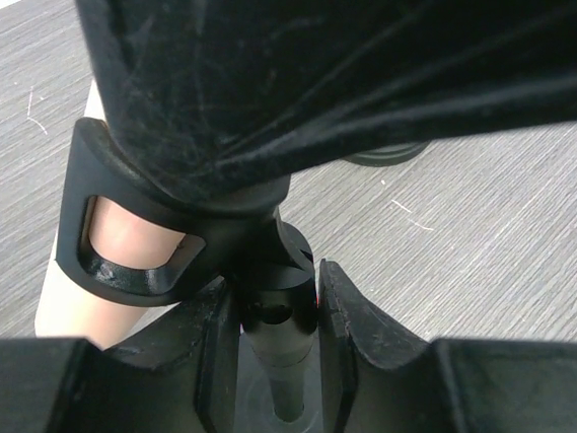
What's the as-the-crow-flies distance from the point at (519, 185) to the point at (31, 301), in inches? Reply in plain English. The vector from the point at (519, 185) to the point at (31, 301) has a length of 14.8 inches.
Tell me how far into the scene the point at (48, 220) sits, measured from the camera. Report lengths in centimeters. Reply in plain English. The estimated depth of the point at (48, 220) from the camera is 33.2 centimeters.
